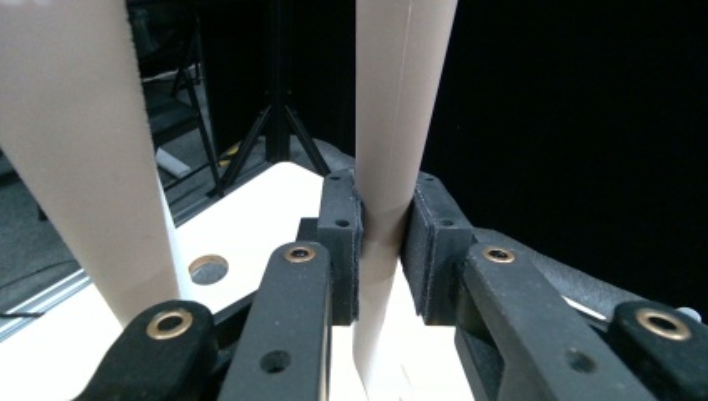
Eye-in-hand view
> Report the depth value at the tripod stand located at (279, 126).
1545 millimetres
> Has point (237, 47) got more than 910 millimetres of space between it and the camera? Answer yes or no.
yes
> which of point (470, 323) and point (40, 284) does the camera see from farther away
point (40, 284)
